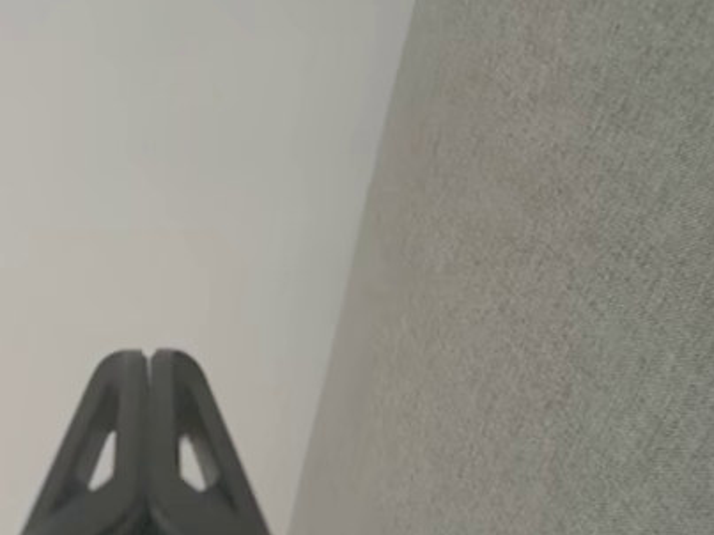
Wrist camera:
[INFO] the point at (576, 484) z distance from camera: 0.231 m.
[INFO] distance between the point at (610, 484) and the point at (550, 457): 0.025 m.
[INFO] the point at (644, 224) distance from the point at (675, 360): 0.031 m.
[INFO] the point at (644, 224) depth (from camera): 0.213 m.
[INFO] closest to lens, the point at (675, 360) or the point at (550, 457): The point at (675, 360).
